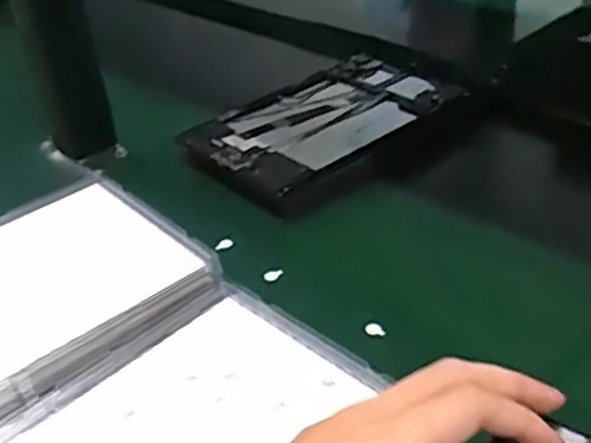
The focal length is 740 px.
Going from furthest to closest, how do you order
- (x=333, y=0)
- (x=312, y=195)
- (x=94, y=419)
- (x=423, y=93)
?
(x=333, y=0) → (x=423, y=93) → (x=312, y=195) → (x=94, y=419)

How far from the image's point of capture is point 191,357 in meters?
0.436

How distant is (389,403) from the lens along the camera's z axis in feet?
0.917

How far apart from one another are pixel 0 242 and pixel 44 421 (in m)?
0.195

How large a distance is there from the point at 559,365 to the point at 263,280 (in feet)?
0.660

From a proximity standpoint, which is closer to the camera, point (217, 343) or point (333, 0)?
point (217, 343)

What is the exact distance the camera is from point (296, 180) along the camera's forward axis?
0.586m

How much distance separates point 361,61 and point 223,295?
0.379 metres

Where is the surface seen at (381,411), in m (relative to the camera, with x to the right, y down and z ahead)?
(0.032, 0.070, 0.274)

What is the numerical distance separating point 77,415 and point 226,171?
0.258 metres

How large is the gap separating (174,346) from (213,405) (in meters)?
0.054

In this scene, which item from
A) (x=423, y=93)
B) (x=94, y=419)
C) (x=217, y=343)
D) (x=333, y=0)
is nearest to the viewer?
(x=94, y=419)

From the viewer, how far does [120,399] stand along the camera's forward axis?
41.3 centimetres

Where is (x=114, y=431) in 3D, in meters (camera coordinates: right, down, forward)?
(-0.097, 0.112, 0.398)

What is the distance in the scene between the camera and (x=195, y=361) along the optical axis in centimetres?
43.4

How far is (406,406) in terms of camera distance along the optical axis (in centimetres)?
27.4

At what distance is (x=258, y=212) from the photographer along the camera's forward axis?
57.6 cm

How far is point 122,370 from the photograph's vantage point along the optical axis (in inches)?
16.99

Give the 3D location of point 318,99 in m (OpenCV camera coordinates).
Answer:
(0.022, -0.116, 0.708)

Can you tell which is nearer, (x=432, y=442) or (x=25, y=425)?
(x=432, y=442)

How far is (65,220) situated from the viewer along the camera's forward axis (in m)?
0.578

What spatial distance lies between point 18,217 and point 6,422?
198 mm
